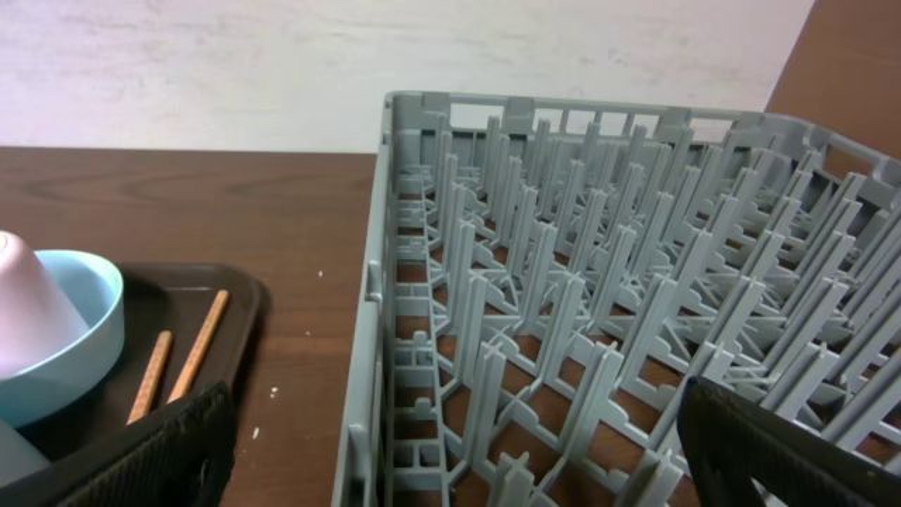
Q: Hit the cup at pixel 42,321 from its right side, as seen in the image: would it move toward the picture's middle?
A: no
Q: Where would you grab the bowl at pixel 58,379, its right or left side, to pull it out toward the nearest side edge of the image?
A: left
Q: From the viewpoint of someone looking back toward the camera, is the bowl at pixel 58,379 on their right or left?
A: right
